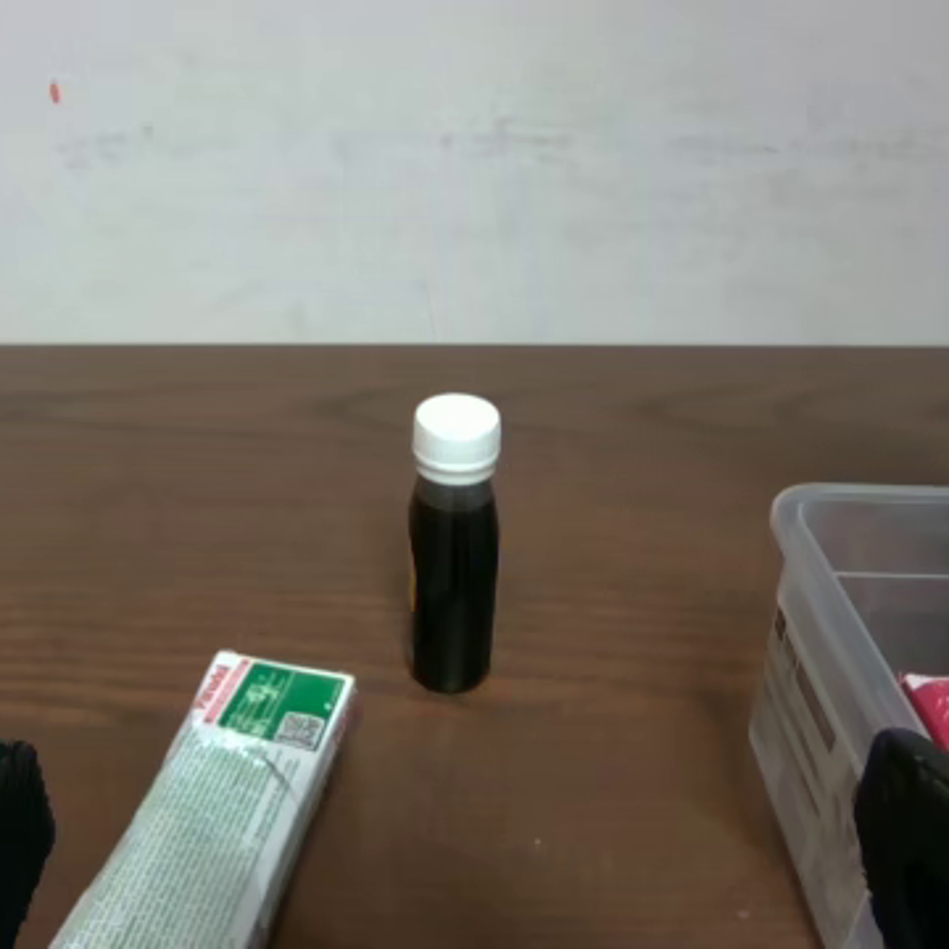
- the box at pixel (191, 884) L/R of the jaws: left
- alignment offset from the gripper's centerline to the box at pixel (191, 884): left 0.067 m, then down 0.128 m
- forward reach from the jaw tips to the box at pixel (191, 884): 0.088 m
